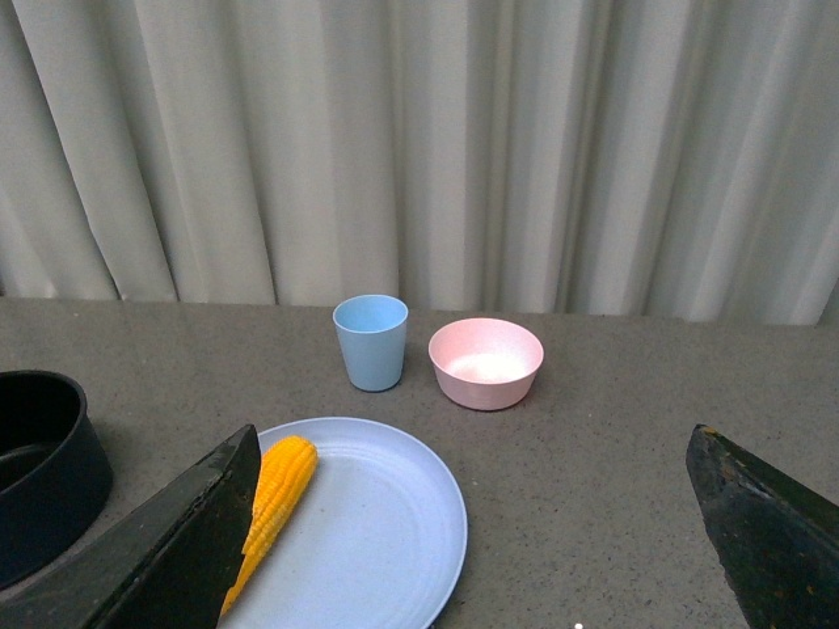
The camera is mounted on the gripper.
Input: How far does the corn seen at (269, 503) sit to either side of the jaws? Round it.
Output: Something like 12 cm left.
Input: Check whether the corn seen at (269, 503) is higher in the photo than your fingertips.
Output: No.
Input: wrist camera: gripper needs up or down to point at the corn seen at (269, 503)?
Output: I'd say down.
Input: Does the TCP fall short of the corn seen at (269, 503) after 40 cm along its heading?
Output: no
